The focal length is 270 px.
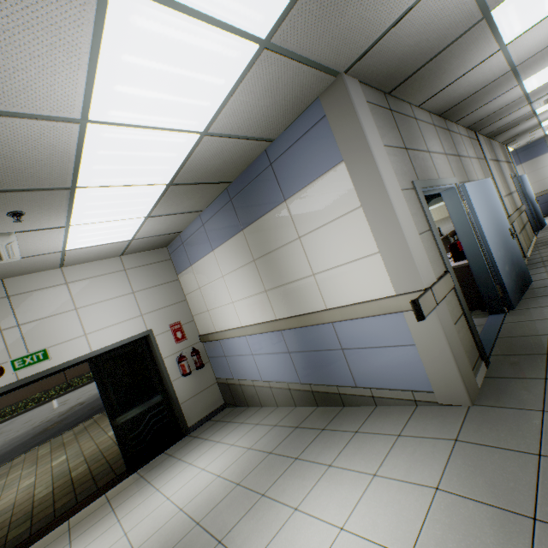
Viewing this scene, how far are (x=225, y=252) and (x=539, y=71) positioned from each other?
227 inches

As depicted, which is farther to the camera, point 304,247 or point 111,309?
point 111,309

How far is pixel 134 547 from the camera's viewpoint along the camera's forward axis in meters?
2.77

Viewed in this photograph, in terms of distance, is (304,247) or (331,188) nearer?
(331,188)

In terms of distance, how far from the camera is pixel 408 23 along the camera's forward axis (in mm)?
2246

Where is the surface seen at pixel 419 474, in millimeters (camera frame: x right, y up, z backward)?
(1079, -1493, -2037)

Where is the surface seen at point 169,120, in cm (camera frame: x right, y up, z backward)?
(-88, 130, -231)

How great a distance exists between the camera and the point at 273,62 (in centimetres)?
211

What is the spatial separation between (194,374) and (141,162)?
15.2 ft

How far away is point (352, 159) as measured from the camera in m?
2.69

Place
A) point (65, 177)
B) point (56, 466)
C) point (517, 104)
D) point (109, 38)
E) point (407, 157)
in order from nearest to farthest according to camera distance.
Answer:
point (109, 38), point (65, 177), point (407, 157), point (517, 104), point (56, 466)

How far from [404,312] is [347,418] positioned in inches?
60.6

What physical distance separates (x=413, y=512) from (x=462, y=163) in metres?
5.30

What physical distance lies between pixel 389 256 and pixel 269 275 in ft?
6.00

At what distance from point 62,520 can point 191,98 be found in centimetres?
620

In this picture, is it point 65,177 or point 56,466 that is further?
point 56,466

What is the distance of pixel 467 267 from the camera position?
14.7 feet

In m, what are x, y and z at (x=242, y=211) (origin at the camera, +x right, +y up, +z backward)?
(-0.47, 0.94, -4.10)

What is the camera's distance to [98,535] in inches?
131

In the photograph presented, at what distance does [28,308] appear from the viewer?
4.57 metres

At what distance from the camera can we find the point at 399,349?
289cm

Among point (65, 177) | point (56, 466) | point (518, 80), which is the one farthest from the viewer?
point (56, 466)

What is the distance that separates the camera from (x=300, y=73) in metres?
2.34
